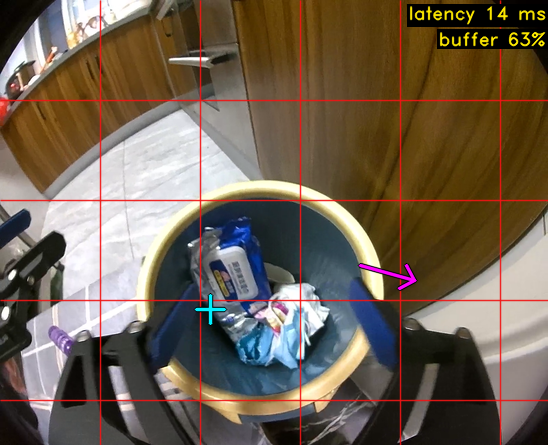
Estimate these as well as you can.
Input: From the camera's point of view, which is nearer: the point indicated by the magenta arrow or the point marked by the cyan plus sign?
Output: The point indicated by the magenta arrow is nearer the lens.
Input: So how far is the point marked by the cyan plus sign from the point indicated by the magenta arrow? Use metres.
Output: Looks like 0.295 metres.
